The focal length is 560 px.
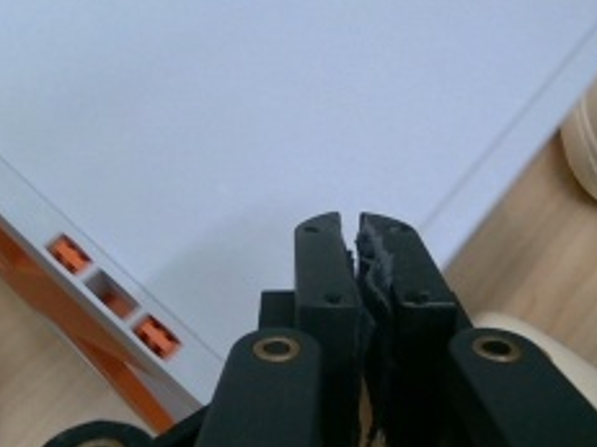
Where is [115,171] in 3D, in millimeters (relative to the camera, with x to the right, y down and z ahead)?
(-43, -12, 132)

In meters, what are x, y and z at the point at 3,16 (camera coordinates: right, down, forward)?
(-0.078, -0.055, 0.150)

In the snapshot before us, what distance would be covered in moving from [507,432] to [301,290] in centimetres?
3.4

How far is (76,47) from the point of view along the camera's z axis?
0.486ft

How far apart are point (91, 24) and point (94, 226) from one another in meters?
0.062

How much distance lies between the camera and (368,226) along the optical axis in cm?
9.8

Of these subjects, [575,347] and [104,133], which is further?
[575,347]

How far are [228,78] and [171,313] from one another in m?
0.067

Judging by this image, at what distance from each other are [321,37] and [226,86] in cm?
3.3

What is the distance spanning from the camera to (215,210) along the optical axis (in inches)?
5.15

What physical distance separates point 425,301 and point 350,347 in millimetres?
12

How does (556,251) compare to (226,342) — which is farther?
(556,251)

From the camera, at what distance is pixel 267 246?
5.05 inches

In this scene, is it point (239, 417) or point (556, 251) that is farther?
point (556, 251)

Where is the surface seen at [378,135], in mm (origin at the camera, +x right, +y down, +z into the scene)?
(21, -23, 148)

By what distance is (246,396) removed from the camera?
0.063 meters

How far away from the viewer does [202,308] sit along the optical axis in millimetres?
118

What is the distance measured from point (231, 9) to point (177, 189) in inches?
2.43

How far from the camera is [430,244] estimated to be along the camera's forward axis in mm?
133

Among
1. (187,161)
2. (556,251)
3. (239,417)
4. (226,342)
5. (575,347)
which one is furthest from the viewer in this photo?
(556,251)

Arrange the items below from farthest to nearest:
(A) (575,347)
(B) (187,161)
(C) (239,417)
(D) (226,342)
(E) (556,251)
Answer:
(E) (556,251), (A) (575,347), (B) (187,161), (D) (226,342), (C) (239,417)

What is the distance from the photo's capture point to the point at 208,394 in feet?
0.351

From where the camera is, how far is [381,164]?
0.144 meters
